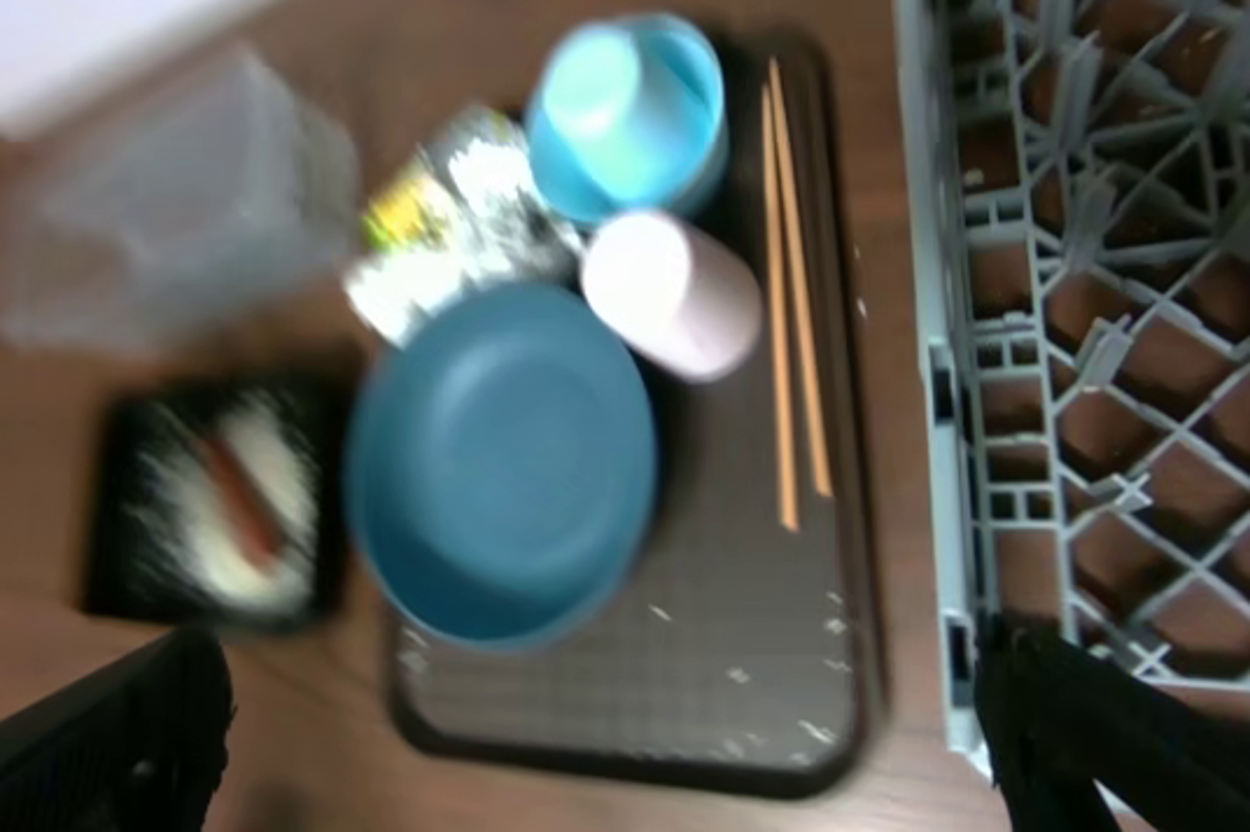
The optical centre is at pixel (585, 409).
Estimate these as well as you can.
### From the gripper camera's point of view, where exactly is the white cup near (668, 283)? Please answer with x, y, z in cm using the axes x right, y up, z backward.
(3.7, 5.6, -33.6)

